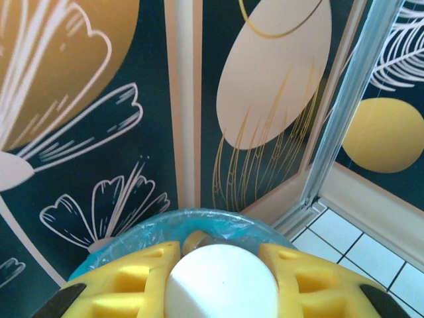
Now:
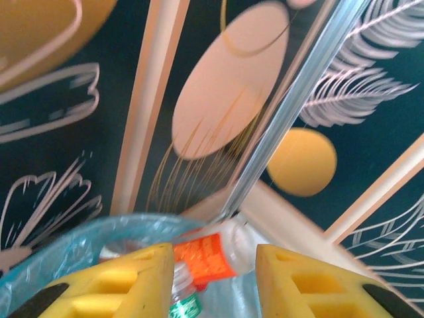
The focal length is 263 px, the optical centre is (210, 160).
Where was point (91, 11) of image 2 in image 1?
[117, 41]
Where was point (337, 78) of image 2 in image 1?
[411, 29]
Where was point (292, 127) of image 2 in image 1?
[364, 97]
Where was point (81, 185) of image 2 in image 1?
[146, 184]
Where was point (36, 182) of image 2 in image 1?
[110, 185]
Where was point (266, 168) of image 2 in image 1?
[342, 147]
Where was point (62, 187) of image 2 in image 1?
[131, 187]
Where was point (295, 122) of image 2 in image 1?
[367, 90]
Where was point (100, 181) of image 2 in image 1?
[162, 179]
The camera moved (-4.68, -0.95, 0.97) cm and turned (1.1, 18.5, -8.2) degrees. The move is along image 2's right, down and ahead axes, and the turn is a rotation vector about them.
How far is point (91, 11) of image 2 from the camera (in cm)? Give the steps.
Match in image 1: (117, 41)
Lens distortion: small
With the camera's turn undone = (117, 41) rotated by (-1.1, -18.5, 8.2) degrees = (29, 6)
Shift in x = 29 - 91 = -62 px
Pixels from centre = 29 - 210 = -181 px
Depth = (focal length · move right - pixels from centre · move ahead) / shift = (263 · (-4.68) - (-181) · 0.97) / (-62) = (-1230.84 - (-175.57)) / (-62) = -1055.27 / (-62) = 17.0 cm
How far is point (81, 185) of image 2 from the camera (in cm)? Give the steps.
Match in image 1: (146, 184)
Lens distortion: small
With the camera's turn undone = (146, 184) rotated by (-1.1, -18.5, 8.2) degrees = (41, 176)
Shift in x = 41 - 81 = -40 px
Pixels from centre = 41 - 210 = -169 px
Depth = (focal length · move right - pixels from centre · move ahead) / shift = (263 · (-4.68) - (-169) · 0.97) / (-40) = (-1230.84 - (-163.93)) / (-40) = -1066.91 / (-40) = 26.7 cm
